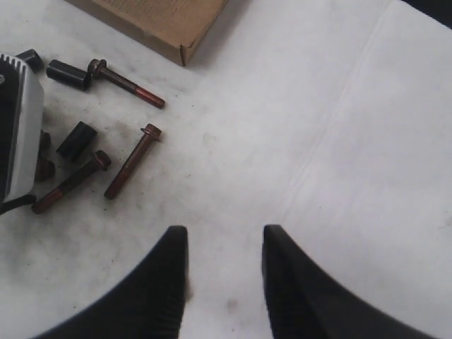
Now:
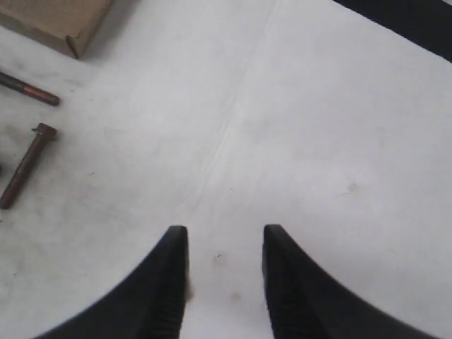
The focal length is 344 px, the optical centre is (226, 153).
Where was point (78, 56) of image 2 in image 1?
[184, 64]
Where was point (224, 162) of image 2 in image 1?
[314, 178]
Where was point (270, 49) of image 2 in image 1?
[370, 66]
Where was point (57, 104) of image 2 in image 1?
[162, 107]
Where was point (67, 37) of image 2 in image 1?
[181, 46]
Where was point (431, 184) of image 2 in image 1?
out of view
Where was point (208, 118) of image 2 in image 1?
[302, 132]
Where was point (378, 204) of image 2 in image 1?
out of view
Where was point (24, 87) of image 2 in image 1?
[136, 89]
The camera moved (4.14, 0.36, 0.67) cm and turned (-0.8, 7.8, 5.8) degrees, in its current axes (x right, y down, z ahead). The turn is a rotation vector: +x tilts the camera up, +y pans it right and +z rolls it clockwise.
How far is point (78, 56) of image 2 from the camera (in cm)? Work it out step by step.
In image 1: (184, 64)
Lens distortion: small
With the camera's turn undone = (184, 64) rotated by (0.8, -7.8, -5.8) degrees = (126, 64)
Shift in x = 126 - 78 = 48 px
Pixels from centre = 126 - 226 = -100 px
Depth = (focal length * move right - pixels from centre * move ahead) / shift = (344 * 4.14 - (-100) * 0.67) / 48 = (1424.16 - (-67)) / 48 = 1491.16 / 48 = 31.1 cm
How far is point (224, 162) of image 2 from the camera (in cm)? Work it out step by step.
In image 1: (314, 178)
Lens distortion: small
With the camera's turn undone = (314, 178) rotated by (0.8, -7.8, -5.8) degrees = (267, 166)
Shift in x = 267 - 224 = 43 px
Pixels from centre = 267 - 226 = 41 px
Depth = (focal length * move right - pixels from centre * move ahead) / shift = (344 * 4.14 - 41 * 0.67) / 43 = (1424.16 - 27.47) / 43 = 1396.69 / 43 = 32.5 cm
